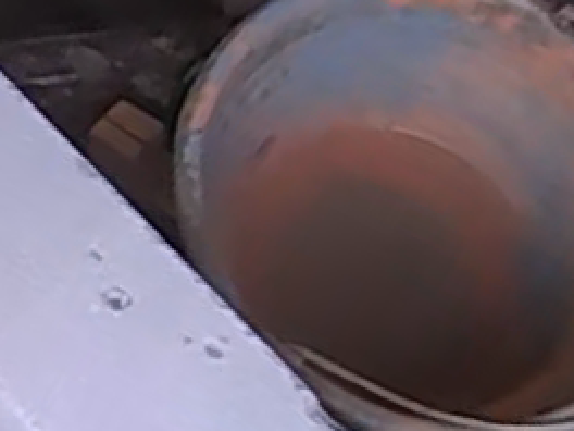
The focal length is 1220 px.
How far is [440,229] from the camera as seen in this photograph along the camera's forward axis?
77.4 centimetres

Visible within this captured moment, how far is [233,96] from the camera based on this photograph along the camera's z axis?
0.653 meters

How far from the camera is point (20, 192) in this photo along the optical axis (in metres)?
0.547

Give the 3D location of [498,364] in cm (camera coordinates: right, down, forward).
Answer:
(12.5, 8.9, 77.5)

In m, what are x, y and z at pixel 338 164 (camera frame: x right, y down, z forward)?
(0.031, -0.033, 0.786)

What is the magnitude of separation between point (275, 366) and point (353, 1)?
0.711 feet

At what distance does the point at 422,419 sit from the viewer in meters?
0.570

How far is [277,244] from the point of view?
0.817m

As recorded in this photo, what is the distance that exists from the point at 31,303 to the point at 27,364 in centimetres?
2.8

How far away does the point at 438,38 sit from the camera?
2.250 ft

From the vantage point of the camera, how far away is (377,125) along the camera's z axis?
0.747 metres

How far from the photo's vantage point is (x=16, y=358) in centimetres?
51.6

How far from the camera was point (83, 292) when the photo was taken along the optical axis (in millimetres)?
533

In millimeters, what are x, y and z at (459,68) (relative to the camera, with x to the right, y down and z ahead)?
(95, -82, 701)

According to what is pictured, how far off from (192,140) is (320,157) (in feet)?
0.646
